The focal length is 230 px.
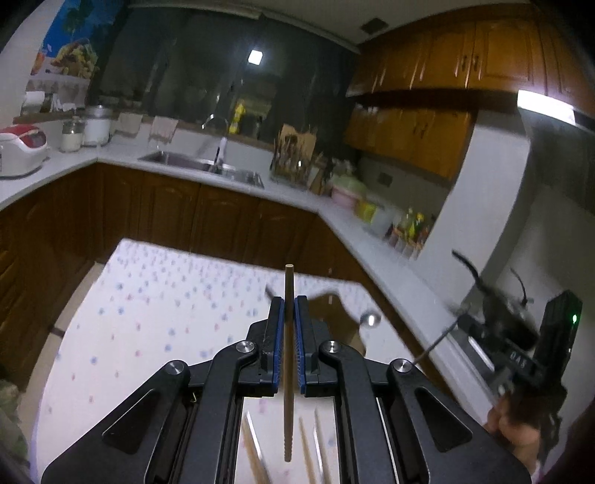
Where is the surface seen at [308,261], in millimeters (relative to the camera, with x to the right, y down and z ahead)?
(133, 103, 1377)

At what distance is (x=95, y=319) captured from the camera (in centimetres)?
29.0

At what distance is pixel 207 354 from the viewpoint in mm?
354

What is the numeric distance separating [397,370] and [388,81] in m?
1.63

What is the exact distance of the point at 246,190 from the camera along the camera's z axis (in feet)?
4.08

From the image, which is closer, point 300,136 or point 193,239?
point 193,239

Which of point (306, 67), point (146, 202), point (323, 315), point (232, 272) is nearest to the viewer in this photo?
point (323, 315)

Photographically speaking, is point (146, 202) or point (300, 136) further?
point (300, 136)

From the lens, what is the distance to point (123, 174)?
102.1 centimetres

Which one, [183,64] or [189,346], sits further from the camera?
[183,64]

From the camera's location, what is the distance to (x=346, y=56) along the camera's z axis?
1.52 m

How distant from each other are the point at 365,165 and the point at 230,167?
1188mm

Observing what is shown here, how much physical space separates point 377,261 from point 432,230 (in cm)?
32.9

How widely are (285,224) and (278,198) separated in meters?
0.17

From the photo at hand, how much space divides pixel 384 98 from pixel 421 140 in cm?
51.4

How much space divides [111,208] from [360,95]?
191.0cm

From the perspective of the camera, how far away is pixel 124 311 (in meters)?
0.34

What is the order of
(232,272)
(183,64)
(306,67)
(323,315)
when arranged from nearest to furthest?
(323,315) → (232,272) → (183,64) → (306,67)

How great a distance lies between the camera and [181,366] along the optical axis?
62 mm

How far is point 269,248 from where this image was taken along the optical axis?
145.4 cm

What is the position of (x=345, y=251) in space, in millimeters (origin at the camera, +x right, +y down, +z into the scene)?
(270, 31, 1023)

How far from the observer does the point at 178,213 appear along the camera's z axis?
1.22 metres

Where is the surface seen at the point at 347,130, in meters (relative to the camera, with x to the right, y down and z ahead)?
(0.521, -0.968, 1.736)

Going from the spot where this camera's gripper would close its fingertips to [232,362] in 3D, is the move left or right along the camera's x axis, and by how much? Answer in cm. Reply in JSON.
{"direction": "left", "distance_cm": 1.8}

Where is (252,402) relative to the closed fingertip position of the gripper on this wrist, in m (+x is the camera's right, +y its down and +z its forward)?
(-0.054, 0.216, 0.170)

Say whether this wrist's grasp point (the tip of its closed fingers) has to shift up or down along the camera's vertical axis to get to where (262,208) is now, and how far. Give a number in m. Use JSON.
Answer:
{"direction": "up", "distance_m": 0.246}

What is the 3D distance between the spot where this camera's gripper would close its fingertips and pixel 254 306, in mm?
405
